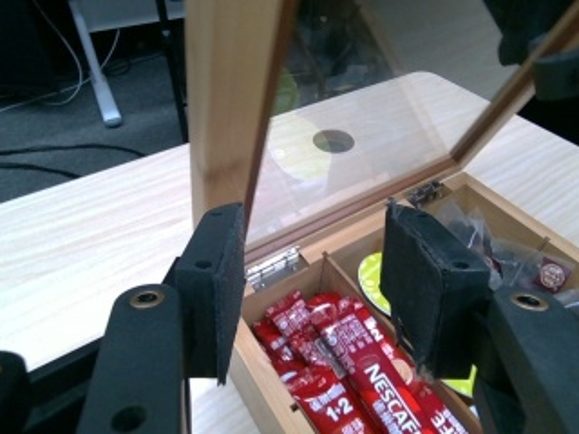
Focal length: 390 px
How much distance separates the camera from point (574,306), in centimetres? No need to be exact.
24 cm
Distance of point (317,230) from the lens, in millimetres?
261 mm
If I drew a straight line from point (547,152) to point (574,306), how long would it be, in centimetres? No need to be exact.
30 cm
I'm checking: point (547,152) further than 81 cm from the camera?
No
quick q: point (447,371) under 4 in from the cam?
Yes
